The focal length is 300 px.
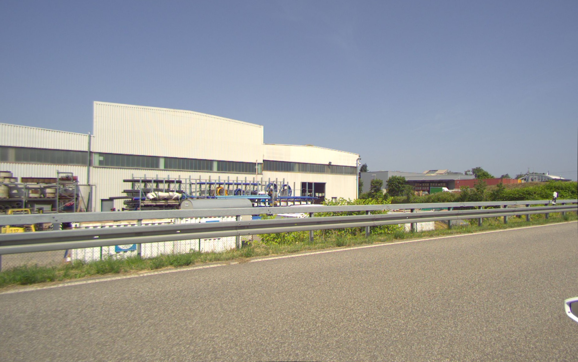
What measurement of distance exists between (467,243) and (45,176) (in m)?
34.6

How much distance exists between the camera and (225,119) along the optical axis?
1553 inches

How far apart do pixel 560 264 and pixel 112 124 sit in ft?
121

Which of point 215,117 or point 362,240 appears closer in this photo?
point 362,240

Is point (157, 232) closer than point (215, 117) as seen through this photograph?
Yes

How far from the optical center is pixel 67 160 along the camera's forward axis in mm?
29931

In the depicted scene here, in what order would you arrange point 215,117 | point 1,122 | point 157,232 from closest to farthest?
point 157,232
point 1,122
point 215,117

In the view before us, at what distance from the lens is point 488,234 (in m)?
9.02

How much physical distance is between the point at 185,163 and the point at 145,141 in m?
4.93

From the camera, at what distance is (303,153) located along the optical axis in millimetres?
46737

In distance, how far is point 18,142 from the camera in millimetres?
27815

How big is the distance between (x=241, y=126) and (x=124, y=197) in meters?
16.6

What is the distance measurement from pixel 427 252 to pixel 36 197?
3518 centimetres

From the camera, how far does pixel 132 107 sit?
33.2m

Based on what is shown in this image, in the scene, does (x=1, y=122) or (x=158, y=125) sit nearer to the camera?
(x=1, y=122)

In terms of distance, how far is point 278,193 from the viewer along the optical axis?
128ft

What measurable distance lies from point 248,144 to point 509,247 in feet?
120

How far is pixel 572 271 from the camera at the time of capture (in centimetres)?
532

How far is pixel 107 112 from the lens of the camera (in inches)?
1255

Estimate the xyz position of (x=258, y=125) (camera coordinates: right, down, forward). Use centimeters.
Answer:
(-463, -792, 4226)

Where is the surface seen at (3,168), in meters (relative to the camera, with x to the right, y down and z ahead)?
(-25.53, -1.23, 26.28)

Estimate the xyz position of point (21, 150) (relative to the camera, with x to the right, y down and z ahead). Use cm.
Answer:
(-2547, -297, 2798)

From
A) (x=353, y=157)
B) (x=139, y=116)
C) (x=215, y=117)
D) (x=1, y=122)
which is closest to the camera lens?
(x=1, y=122)
